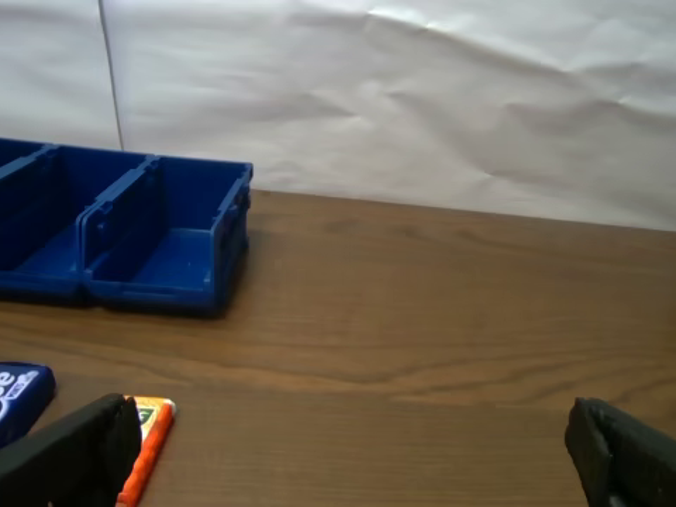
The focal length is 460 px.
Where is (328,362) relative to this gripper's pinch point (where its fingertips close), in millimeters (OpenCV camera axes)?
(-11, 47, 228)

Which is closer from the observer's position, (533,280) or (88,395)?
(88,395)

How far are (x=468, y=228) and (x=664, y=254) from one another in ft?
0.73

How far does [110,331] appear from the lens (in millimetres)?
338

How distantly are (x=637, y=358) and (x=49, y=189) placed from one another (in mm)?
523

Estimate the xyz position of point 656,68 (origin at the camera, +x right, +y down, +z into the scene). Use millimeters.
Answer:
(326, -190, 452)

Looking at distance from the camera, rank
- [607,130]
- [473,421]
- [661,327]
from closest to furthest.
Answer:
[473,421] < [661,327] < [607,130]

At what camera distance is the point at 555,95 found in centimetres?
47.7

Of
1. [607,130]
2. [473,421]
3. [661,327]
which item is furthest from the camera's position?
[607,130]

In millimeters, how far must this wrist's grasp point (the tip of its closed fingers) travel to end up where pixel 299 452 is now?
189

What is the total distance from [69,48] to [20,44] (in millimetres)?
56

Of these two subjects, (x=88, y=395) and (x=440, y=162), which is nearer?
(x=88, y=395)

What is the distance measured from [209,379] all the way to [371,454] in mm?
117

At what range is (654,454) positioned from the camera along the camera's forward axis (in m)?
0.07

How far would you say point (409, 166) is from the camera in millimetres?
538

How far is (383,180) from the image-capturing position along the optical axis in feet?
1.80

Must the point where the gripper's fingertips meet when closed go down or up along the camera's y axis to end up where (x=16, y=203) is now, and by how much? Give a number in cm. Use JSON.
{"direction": "up", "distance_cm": 7.1}

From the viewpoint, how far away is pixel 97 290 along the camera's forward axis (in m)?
0.34

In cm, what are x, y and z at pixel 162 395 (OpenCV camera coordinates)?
(-11.0, 8.9, 29.4)

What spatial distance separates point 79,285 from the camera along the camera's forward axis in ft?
1.12

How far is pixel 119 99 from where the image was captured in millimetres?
547

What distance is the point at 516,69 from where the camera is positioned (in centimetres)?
47.0

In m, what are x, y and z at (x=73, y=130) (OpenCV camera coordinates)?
(-0.320, -0.150, 0.573)

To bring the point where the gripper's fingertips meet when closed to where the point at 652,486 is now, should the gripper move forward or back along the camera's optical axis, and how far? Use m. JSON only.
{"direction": "back", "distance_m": 0.030}

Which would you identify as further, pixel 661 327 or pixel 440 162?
pixel 440 162

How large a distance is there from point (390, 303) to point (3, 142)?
0.40 meters

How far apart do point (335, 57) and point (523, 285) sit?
30.8cm
